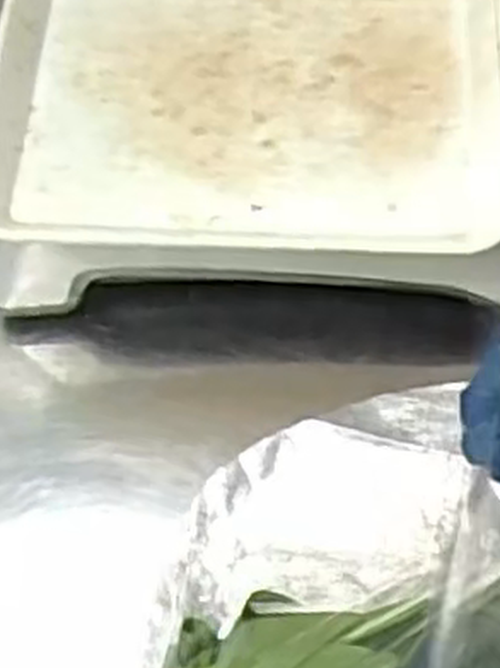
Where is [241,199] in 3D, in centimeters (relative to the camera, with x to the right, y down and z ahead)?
(-0.3, -5.1, 43.3)

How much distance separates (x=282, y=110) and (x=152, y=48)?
66mm

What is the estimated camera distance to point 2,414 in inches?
19.06

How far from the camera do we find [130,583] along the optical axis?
1.416ft

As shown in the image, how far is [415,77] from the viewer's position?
46.7 centimetres

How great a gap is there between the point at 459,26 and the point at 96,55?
15.4cm

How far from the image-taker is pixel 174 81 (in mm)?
468

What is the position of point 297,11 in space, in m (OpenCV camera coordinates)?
(0.021, -0.139, 0.495)

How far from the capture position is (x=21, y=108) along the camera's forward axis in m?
0.451

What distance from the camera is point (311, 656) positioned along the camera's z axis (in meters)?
0.317

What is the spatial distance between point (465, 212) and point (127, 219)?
12.9 cm

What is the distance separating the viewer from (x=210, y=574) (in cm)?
43.2

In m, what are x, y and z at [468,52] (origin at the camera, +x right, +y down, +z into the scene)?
(0.090, -0.115, 0.470)

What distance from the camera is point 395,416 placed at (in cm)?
43.1

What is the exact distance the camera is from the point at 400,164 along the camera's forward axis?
1.450 feet

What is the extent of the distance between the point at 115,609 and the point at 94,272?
14.7cm
